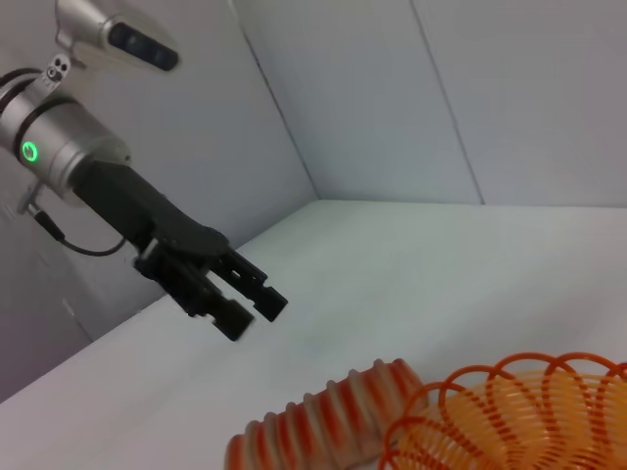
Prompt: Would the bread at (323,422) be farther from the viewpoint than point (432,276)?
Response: No

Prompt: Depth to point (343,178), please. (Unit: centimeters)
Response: 94 centimeters

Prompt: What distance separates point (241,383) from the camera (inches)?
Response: 22 inches

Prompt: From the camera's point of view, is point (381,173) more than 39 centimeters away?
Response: Yes

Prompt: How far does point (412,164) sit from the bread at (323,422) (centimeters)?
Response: 44 centimeters

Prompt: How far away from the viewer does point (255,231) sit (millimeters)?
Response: 1017 millimeters

